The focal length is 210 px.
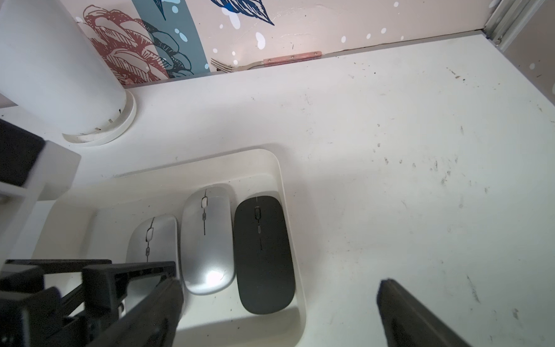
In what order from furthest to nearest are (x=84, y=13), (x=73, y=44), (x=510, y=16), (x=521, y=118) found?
(x=510, y=16) → (x=84, y=13) → (x=521, y=118) → (x=73, y=44)

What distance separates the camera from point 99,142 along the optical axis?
330 millimetres

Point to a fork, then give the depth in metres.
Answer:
(269, 62), 0.425 metres

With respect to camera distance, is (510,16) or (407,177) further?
(510,16)

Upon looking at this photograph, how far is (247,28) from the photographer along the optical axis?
0.404 metres

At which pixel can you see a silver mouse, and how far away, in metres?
[152,237], 0.229 metres

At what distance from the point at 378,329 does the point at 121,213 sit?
31.9 centimetres

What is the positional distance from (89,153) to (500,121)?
0.616 metres

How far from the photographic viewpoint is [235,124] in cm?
33.5

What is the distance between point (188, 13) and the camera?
375 millimetres

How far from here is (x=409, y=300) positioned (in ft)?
0.258

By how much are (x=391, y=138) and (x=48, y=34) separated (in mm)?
432

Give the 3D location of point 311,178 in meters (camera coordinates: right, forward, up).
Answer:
(0.045, 0.280, -0.006)

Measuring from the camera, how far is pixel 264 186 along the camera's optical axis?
0.900ft

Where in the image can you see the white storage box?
(278,179)

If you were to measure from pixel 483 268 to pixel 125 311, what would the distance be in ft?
1.139

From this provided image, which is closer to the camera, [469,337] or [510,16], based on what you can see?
[469,337]

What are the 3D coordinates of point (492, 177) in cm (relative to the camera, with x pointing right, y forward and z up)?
(26.6, 26.1, -0.5)

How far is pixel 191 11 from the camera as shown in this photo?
1.226 ft

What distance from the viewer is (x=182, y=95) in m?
0.379
